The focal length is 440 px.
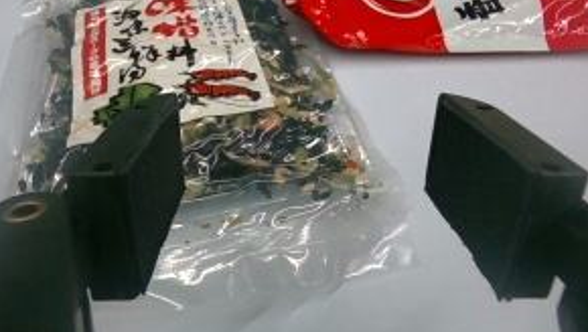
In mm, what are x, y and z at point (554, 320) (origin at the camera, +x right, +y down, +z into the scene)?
(102, 60, 177)

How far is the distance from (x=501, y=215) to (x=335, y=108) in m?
0.145

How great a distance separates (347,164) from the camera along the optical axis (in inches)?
7.98

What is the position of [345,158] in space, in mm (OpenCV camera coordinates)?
(24, -3, 205)

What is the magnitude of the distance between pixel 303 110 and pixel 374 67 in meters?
0.066

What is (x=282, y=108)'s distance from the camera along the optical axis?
0.712ft

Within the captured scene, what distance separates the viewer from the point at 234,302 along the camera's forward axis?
179 mm

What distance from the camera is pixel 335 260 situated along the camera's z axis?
7.39 inches

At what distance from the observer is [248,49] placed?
0.785 ft

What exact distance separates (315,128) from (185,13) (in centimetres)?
11.6

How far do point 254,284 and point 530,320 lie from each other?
109 millimetres

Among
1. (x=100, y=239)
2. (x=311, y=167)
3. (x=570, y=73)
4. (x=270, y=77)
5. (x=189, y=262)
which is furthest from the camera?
(x=570, y=73)

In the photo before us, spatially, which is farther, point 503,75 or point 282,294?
point 503,75

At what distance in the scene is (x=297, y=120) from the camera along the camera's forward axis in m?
0.215

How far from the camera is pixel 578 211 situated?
0.078 metres

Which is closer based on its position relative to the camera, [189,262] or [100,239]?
[100,239]

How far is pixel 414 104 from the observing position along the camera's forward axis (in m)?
0.242

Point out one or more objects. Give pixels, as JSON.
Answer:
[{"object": "crinkled clear-film seaweed packet", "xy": [195, 106]}]
